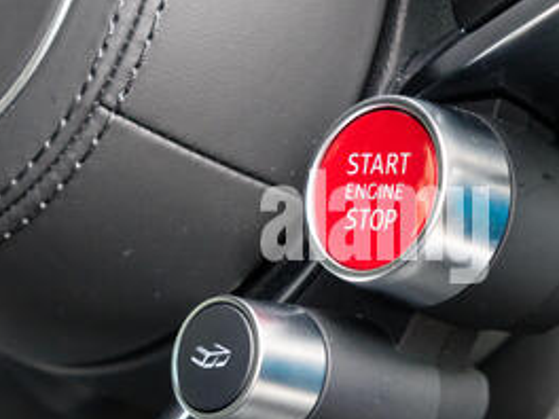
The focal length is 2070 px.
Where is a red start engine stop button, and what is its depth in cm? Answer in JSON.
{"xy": [373, 189], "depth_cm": 30.2}
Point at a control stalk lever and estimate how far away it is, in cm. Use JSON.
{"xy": [320, 384], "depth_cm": 31.2}
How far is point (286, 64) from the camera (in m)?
0.334
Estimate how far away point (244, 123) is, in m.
0.335
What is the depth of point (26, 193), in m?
0.335
